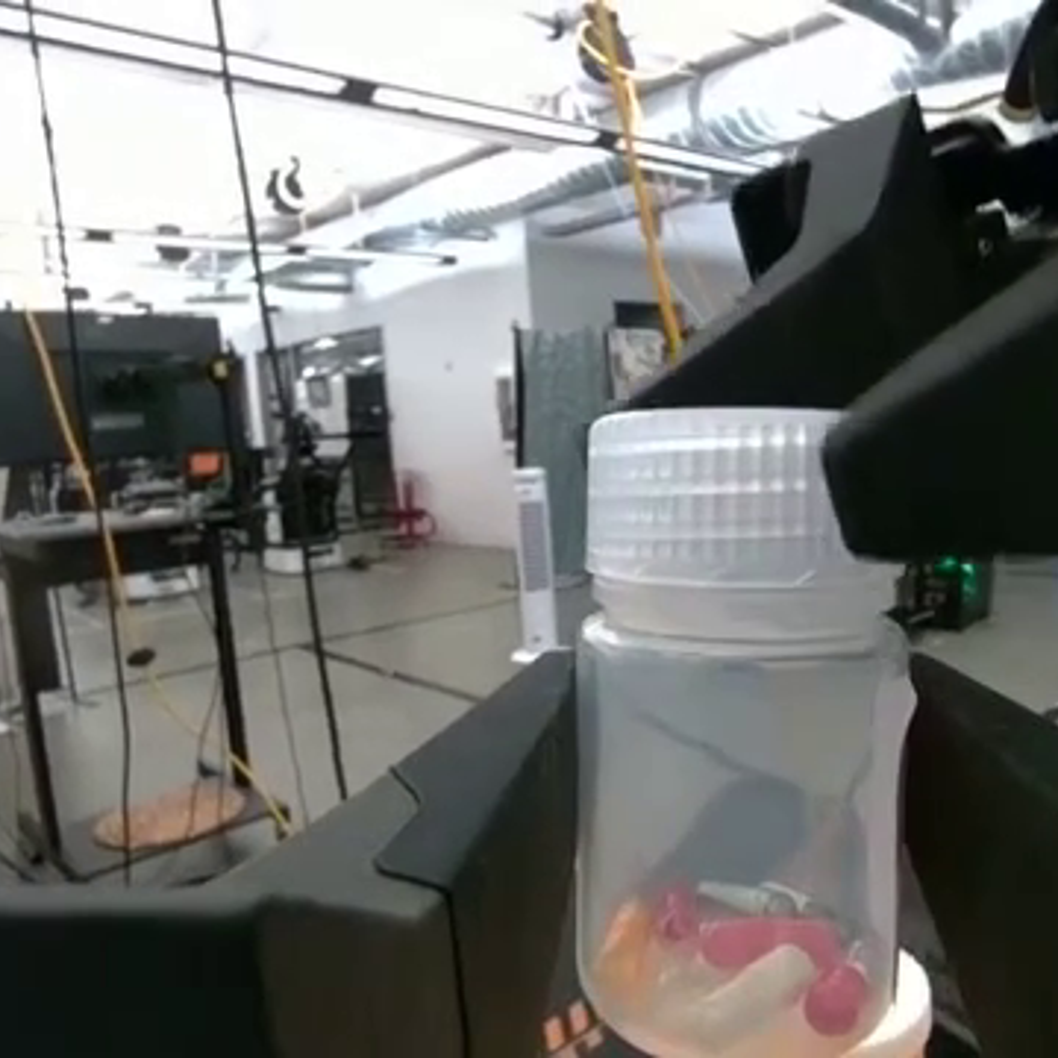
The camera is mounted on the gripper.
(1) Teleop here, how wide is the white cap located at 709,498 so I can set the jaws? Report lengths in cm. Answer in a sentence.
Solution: For the white cap located at 709,498, the width is 2.4 centimetres.
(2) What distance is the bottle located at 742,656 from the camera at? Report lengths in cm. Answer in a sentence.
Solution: Along the camera's viewing axis, the bottle located at 742,656 is 8.4 centimetres out.
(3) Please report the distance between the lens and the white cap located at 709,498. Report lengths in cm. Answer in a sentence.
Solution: From where the picture was taken, the white cap located at 709,498 is about 8.5 centimetres away.
